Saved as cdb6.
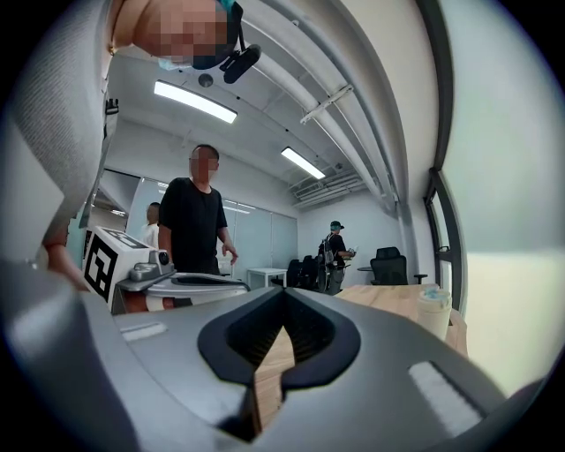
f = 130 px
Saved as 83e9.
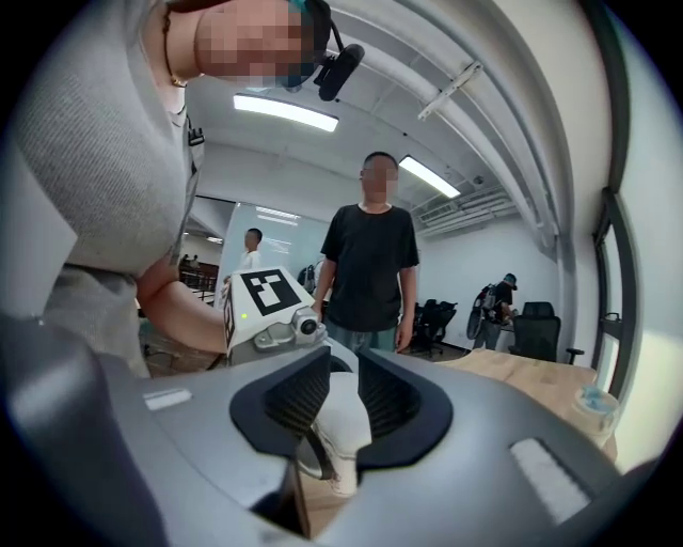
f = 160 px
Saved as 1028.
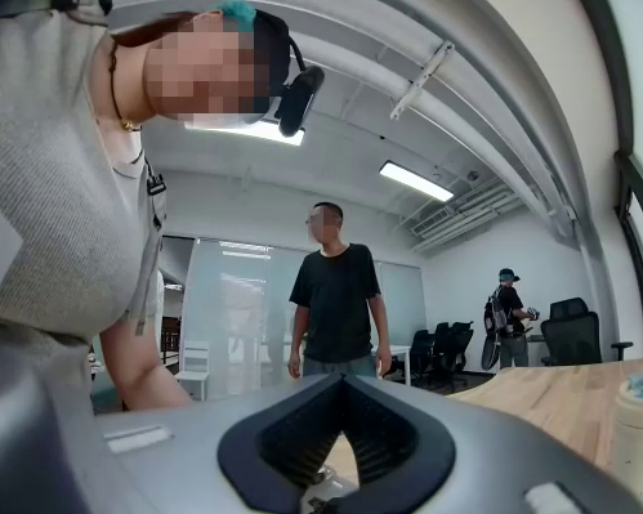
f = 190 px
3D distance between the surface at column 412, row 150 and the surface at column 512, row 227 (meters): 2.10
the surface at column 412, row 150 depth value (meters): 2.39
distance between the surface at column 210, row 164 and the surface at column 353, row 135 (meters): 2.30
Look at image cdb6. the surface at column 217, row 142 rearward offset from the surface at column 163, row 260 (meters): 2.49
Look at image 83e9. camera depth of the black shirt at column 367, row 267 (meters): 0.74
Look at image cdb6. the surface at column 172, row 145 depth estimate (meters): 2.21
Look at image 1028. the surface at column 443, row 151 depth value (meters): 2.28
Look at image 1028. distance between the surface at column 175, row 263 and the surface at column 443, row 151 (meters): 4.79
